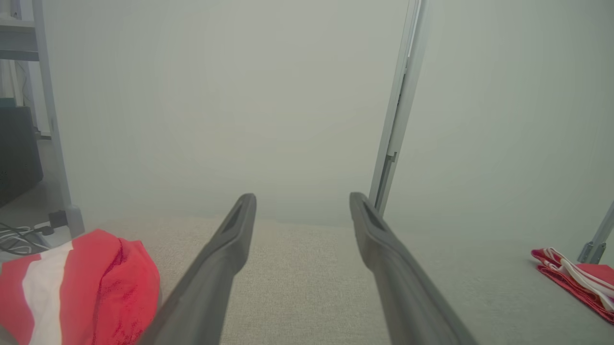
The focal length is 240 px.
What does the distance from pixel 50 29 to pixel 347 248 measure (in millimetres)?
906

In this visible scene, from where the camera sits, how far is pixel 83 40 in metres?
0.575

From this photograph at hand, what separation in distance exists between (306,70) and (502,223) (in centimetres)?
90.4

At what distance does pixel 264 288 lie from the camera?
30.4 cm

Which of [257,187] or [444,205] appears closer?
[257,187]

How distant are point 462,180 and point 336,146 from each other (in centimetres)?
46.2

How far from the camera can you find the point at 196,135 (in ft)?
2.237

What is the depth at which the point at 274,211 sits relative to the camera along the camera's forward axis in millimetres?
779

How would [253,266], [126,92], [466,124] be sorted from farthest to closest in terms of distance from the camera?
[466,124], [126,92], [253,266]

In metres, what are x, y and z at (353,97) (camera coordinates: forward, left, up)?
(0.691, -0.138, 0.252)

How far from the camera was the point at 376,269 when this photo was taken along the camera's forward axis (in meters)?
0.076

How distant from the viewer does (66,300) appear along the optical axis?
0.677 feet

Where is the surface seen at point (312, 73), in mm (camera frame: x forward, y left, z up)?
(661, -18, 309)

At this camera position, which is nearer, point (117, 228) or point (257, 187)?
point (117, 228)

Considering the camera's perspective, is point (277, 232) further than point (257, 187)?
No

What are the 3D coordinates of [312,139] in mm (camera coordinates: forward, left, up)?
(718, -16, 130)

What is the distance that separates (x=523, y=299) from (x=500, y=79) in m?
0.673

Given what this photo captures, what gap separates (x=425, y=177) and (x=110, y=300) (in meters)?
0.835

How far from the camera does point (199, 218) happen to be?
1.613 ft

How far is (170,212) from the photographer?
74.5 cm

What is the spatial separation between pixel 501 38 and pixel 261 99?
0.727 metres

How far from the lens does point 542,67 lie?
69.2cm

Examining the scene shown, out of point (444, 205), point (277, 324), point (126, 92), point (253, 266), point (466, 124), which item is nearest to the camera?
point (277, 324)
